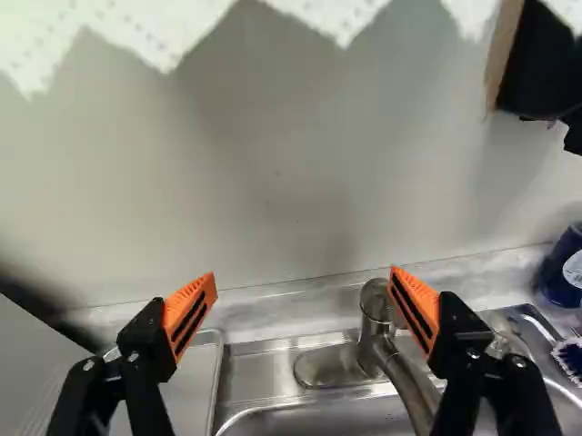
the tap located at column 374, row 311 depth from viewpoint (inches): 10
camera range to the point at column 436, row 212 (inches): 12
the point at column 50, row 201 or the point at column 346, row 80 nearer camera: point at column 346, row 80
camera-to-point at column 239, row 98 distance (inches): 8
